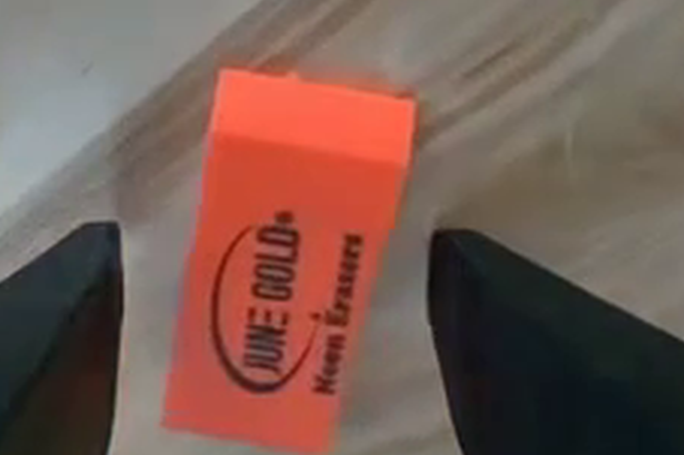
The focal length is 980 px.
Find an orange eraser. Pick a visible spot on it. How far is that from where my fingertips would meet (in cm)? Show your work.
Where the fingertips would meet: pixel (300, 276), depth: about 11.0 cm
Orange eraser: pixel (299, 173), depth: about 10.2 cm
Ahead = object depth - fingertip depth = 10.2 - 11.0 = -0.8 cm
Right of the fingertips: about -0.1 cm
Down from the fingertips: about -1.2 cm
Distance = sqrt(ahead^2 + right^2 + down^2) = sqrt((-0.8)^2 + (-0.1)^2 + (-1.2)^2) = 1.4 cm
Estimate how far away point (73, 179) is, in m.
0.118
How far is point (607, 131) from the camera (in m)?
0.102
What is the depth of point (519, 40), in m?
0.099
